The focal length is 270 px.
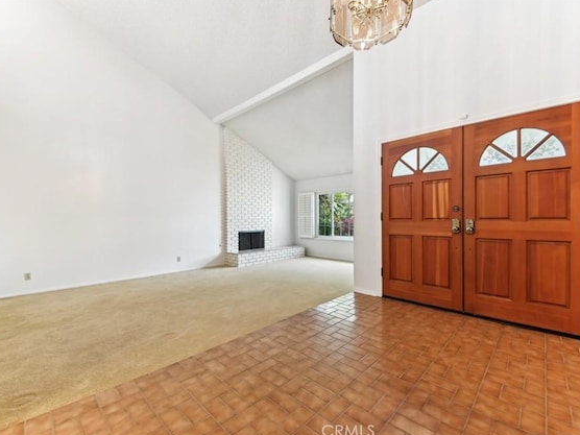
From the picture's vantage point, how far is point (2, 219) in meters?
4.07

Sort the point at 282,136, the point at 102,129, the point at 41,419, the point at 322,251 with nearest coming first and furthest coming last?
the point at 41,419, the point at 102,129, the point at 282,136, the point at 322,251

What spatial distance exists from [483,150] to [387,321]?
213 centimetres

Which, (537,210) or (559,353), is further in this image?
(537,210)

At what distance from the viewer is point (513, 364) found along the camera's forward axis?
2063mm

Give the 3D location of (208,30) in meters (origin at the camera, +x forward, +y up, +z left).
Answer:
(4.45, 3.06, 1.34)

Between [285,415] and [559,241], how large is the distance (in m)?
2.88

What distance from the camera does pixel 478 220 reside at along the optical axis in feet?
9.86

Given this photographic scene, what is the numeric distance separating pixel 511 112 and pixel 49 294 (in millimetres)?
6535

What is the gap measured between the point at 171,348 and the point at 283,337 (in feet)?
3.31

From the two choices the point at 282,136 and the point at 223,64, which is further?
the point at 282,136

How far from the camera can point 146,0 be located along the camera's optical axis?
13.8 feet

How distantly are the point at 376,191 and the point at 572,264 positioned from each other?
2.07m

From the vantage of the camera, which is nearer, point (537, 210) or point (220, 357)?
point (220, 357)

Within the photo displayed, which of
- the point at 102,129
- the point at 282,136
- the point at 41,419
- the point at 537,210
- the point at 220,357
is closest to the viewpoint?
the point at 41,419

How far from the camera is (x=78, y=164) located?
15.6ft

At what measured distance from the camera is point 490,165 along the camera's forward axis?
292 centimetres

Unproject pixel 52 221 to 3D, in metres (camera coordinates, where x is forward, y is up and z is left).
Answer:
(4.49, -0.07, 3.94)

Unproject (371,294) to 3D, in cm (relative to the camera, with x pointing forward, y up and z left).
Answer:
(385, -110, -116)

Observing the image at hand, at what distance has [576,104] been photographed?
8.08 ft

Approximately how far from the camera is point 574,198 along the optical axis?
8.08ft

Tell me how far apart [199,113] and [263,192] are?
2.65 m

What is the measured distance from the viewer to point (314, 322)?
2.92m
